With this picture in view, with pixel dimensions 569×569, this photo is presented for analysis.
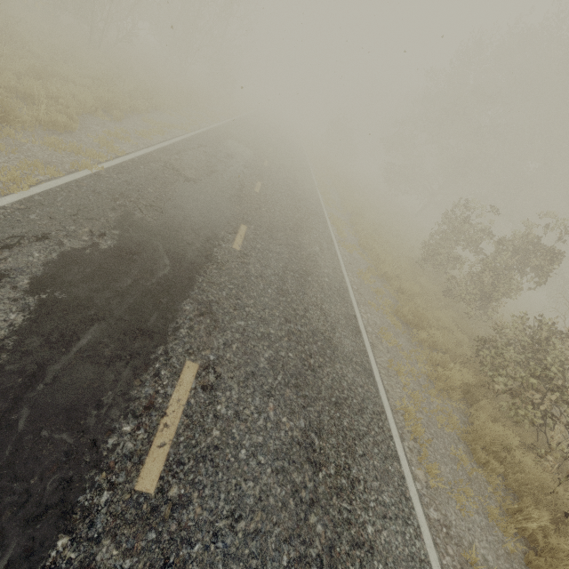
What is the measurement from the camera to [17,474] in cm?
226

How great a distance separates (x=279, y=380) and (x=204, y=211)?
16.6 feet

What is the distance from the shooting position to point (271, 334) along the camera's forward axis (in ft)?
16.6

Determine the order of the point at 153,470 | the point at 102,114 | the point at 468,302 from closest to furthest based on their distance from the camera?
the point at 153,470
the point at 102,114
the point at 468,302

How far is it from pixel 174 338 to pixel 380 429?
12.0 ft

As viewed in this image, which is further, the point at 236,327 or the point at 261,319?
the point at 261,319

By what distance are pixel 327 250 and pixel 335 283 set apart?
2177 mm

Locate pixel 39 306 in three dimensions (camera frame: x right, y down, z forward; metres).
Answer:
(-2.94, 0.26, 3.41)

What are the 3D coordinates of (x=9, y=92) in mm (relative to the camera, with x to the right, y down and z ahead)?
(-7386, -5167, 7637)

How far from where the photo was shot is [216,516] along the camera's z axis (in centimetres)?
268

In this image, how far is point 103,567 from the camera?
2.11m

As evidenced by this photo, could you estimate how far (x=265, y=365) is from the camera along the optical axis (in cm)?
443

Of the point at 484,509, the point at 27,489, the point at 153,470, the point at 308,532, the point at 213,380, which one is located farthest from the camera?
the point at 484,509

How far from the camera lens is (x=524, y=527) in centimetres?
472

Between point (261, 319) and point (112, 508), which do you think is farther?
point (261, 319)

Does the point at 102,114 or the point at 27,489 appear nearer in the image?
the point at 27,489

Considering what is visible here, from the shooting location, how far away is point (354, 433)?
4.36 metres

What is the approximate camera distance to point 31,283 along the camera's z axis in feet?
11.8

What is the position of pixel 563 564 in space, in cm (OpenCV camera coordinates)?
(420, 423, 429)

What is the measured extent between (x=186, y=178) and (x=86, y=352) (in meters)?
6.75

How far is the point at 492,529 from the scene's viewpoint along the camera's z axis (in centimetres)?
457

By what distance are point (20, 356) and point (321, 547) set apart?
12.0 feet
